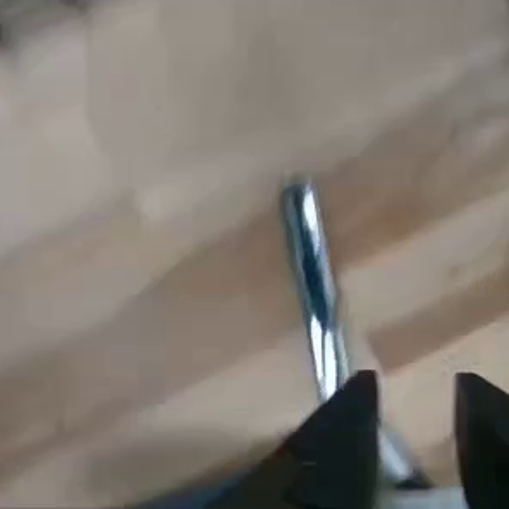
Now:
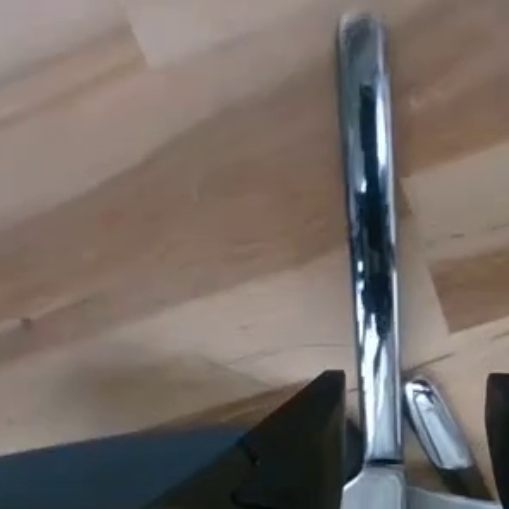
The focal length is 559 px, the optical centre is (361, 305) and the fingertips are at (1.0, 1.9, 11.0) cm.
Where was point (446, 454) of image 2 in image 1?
[396, 466]
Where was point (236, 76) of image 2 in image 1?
[210, 223]
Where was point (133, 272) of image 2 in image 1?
[145, 370]
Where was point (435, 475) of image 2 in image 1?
[393, 485]
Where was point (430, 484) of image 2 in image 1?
[388, 492]
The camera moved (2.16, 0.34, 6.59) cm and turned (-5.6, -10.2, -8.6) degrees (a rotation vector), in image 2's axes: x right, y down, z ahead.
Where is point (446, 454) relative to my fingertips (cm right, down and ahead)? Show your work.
Same point in image 1: (396, 466)
Lens distortion: small
Corrected for the turn = (396, 466) rotated by (5.6, 10.2, 8.6) degrees = (475, 422)
Parallax in y = 422 - 454 = -32 px
Pixels from centre = 422 - 305 = 117 px
Depth = (focal length × move down - pixels from centre × move ahead) / parallax = (559 × 0.34 - 117 × 6.59) / (-32) = (190.06 - 771.03) / (-32) = -580.97 / (-32) = 18.2 cm
Right of the camera = (x - centre x) × depth / focal length = (446 - 361) × 18.2 / 559 = 2.8 cm
Down from the camera = (y - centre y) × depth / focal length = (454 - 305) × 18.2 / 559 = 4.9 cm
Offset = (right, down, depth) - fingertips = (2.8, 4.9, 18.2) - (1.0, 1.9, 11.0) = (1.8, 3.0, 7.2) cm
If I closed now, would that point be between the fingertips? no
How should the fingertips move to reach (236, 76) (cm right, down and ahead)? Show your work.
Same point in image 1: (210, 223)
Lens distortion: small
Corrected for the turn = (210, 223) rotated by (5.6, 10.2, 8.6) degrees = (328, 155)
Parallax in x = 328 - 236 = 92 px
Pixels from centre = 328 - 361 = -33 px
Depth = (focal length × move right - pixels from centre × move ahead) / parallax = (559 × 2.16 - (-33) × 6.59) / 92 = (1207.44 - (-217.47)) / 92 = 1424.91 / 92 = 15.5 cm
Right of the camera = (x - centre x) × depth / focal length = (236 - 361) × 15.5 / 559 = -3.5 cm
Down from the camera = (y - centre y) × depth / focal length = (76 - 305) × 15.5 / 559 = -6.3 cm
Offset = (right, down, depth) - fingertips = (-3.5, -6.3, 15.5) - (1.0, 1.9, 11.0) = (-4.5, -8.2, 4.5) cm
If I closed now, would that point be between the fingertips? no
